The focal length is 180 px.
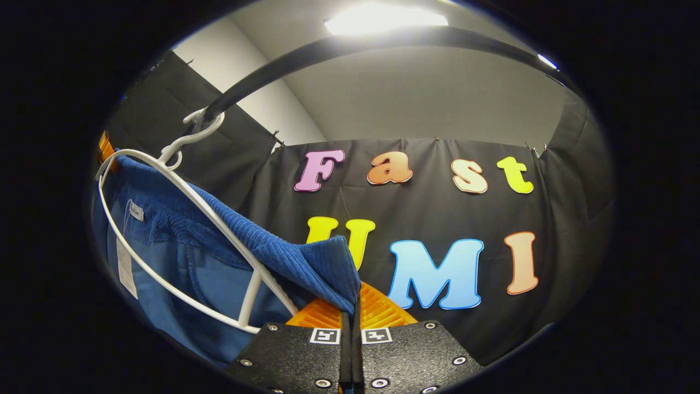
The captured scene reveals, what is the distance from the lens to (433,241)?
1.971ft

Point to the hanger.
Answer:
[180, 229]

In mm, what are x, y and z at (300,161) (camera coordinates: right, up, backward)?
(-326, 293, -1077)

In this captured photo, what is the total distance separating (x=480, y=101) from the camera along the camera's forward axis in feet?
4.581

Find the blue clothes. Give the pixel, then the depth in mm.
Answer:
(273, 254), 101 mm

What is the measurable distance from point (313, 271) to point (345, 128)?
3054 mm

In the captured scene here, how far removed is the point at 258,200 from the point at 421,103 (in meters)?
2.280

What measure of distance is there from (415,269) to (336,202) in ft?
1.632

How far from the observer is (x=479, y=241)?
1.714ft

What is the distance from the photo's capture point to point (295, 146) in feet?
3.873

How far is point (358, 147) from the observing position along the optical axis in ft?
3.316

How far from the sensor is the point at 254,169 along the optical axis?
1.087 meters

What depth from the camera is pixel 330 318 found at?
0.082 m

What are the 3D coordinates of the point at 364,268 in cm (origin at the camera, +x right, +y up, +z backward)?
(5.1, -29.5, -62.9)

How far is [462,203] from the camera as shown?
64.0cm

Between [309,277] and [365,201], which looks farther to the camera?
[365,201]

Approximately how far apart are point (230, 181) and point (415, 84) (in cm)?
226.5

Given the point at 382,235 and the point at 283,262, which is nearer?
the point at 283,262

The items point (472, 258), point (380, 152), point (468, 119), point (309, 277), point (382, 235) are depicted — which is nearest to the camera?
point (309, 277)
